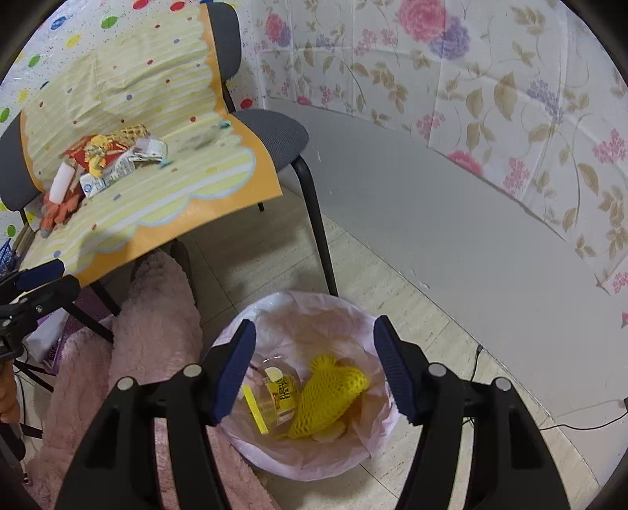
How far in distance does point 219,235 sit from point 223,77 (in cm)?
57.3

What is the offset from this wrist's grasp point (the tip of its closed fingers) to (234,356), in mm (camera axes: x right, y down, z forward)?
(-31, -1, -44)

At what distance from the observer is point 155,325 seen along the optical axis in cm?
27.0

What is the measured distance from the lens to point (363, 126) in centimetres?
50.4

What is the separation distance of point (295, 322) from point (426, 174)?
395mm

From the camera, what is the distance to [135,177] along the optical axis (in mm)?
290

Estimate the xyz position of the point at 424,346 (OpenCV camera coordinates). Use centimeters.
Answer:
(29.7, 21.7, 57.4)

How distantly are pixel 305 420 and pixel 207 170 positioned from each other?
1.292 ft

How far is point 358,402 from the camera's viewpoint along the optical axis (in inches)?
14.25

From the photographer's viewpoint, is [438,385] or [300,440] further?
[300,440]

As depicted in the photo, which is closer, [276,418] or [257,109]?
[276,418]

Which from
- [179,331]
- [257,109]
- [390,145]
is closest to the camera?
[179,331]

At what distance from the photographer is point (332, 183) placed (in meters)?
0.747

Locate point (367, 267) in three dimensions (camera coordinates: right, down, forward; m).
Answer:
(0.169, 0.007, 0.738)

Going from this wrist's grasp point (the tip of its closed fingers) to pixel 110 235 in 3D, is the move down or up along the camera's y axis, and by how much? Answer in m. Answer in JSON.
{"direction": "up", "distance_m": 0.074}

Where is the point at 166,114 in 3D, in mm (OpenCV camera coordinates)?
(-353, -363, 418)

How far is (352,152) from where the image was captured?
591mm

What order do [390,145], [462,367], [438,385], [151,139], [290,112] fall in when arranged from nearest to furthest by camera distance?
[438,385], [151,139], [390,145], [462,367], [290,112]

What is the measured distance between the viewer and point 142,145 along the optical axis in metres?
0.309

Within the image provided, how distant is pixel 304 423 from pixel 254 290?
0.446 metres

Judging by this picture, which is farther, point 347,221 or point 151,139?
point 347,221

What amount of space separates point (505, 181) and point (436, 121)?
0.167m

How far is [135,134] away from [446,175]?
0.635 m

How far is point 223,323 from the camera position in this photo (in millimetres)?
641

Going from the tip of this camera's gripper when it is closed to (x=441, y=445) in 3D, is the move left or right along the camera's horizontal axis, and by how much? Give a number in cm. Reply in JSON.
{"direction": "right", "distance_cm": 3.0}

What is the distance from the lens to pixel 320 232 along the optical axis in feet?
1.317

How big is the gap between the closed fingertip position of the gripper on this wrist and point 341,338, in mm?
280
